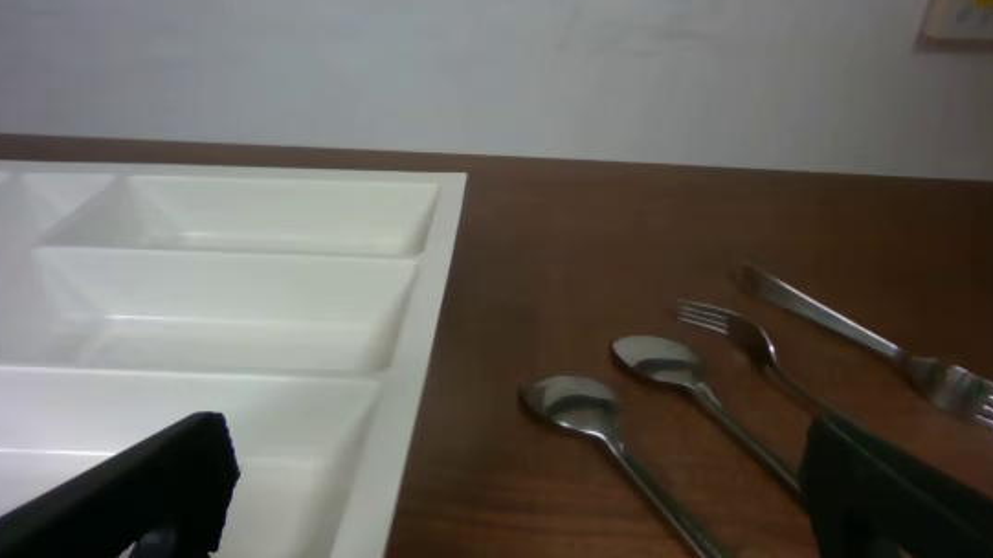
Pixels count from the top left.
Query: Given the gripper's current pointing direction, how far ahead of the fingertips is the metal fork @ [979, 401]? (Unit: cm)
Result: 19.1 cm
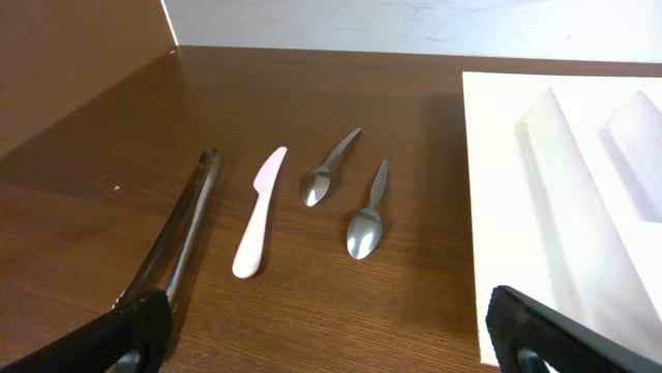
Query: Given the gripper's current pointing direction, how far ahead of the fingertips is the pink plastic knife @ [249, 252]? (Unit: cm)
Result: 15.4 cm
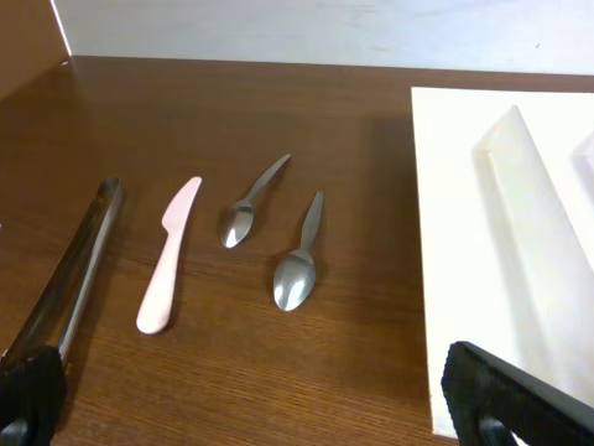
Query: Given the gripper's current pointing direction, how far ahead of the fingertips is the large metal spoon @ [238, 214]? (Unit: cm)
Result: 22.7 cm
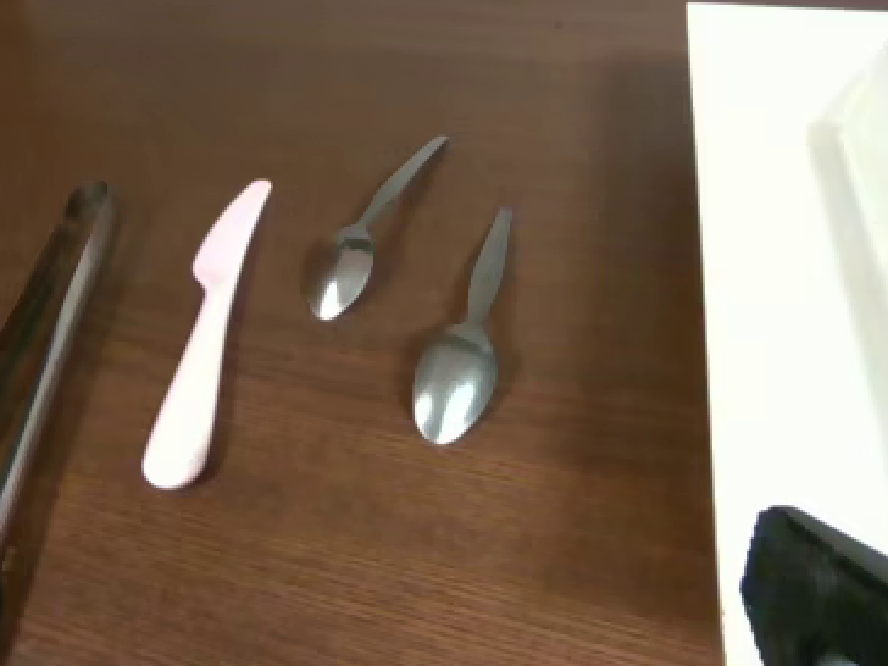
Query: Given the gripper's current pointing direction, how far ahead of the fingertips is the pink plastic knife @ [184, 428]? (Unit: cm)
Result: 15.4 cm
